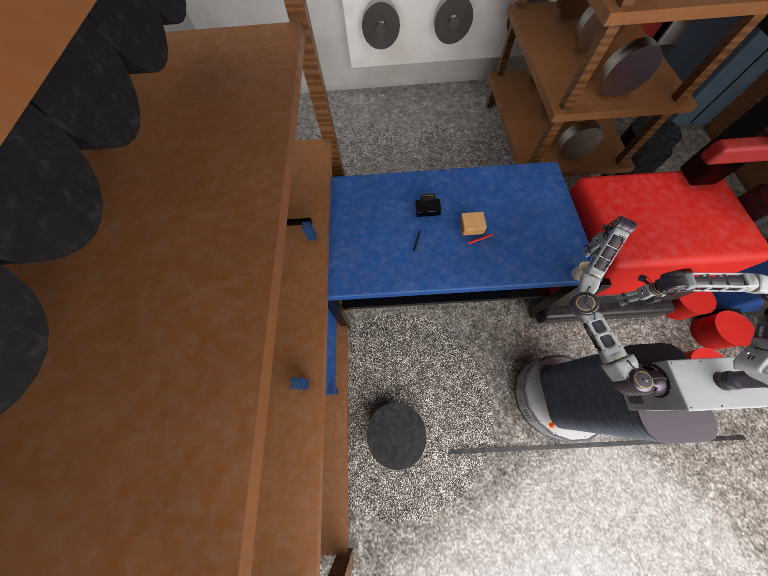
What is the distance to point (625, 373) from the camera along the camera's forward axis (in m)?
1.12

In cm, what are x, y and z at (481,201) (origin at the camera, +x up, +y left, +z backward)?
(61.9, -69.8, -199.9)

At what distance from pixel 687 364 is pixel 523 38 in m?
2.92

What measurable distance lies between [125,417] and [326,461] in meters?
1.61

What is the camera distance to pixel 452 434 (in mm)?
2190

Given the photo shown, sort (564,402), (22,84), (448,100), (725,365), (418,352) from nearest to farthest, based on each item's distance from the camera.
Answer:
(22,84) < (725,365) < (564,402) < (418,352) < (448,100)

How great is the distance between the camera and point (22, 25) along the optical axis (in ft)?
1.03

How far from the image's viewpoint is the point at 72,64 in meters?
0.83

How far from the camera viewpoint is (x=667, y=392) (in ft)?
3.59

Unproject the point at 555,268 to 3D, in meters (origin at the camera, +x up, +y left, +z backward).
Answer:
(0.124, -1.091, -1.775)

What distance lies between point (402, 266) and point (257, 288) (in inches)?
41.50

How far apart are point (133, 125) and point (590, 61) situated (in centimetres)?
257.2

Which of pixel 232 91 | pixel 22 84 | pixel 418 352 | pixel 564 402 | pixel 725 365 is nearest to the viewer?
pixel 22 84

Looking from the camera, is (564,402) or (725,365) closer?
(725,365)

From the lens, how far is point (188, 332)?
88.3 cm

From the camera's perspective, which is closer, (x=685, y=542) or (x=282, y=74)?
(x=282, y=74)

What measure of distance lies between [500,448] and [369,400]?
1.06 m

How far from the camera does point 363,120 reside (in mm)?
3606

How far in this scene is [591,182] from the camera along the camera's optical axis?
74.80 inches

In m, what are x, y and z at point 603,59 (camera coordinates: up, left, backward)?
(1.925, -1.849, -2.351)

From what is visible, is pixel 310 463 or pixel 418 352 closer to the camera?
pixel 310 463

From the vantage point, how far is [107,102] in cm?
93.4

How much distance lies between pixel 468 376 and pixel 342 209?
1691mm
